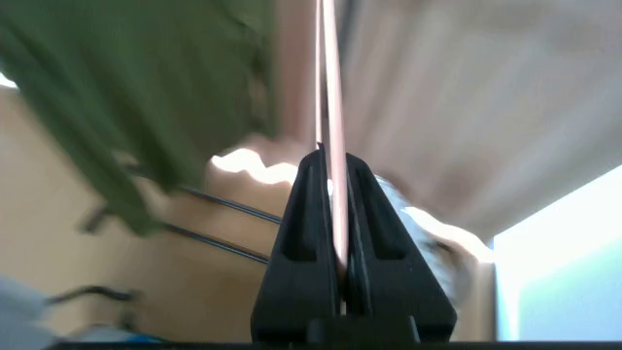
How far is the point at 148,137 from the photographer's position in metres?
0.713

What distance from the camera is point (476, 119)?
0.895 m

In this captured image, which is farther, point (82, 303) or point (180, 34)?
point (82, 303)

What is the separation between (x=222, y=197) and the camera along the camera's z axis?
3.926 feet

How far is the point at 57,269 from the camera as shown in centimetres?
105.0

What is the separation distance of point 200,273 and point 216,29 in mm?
796

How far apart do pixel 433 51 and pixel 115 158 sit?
0.787 metres

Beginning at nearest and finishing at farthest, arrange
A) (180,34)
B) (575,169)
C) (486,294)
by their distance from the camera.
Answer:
(180,34)
(575,169)
(486,294)

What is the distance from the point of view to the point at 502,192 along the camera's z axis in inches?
40.13

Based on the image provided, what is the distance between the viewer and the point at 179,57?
2.039ft

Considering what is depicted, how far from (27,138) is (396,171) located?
57.75 inches

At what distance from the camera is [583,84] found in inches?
27.25

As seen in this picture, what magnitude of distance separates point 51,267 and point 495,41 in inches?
58.12

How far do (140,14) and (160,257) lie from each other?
0.823 metres

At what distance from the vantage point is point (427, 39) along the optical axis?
0.741 m

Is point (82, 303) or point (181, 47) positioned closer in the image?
point (181, 47)

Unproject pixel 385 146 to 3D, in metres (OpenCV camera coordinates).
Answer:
(0.264, -0.098, 1.085)

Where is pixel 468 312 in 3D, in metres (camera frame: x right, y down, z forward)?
(0.570, 0.489, 1.110)

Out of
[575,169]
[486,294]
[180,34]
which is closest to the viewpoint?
[180,34]

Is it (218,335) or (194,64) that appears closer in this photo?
(194,64)

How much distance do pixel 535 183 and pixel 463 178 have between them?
205mm

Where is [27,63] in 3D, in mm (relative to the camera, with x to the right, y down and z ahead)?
(-426, -169, 472)

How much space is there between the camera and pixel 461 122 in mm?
921
